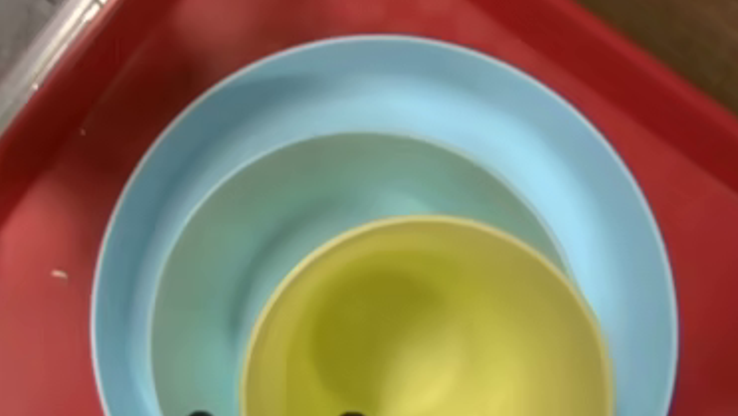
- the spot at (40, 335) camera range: 21.9 centimeters
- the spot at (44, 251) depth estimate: 22.1 centimeters
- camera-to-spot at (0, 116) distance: 20.6 centimeters
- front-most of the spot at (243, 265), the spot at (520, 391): the spot at (520, 391)
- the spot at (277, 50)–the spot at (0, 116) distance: 9.9 centimeters
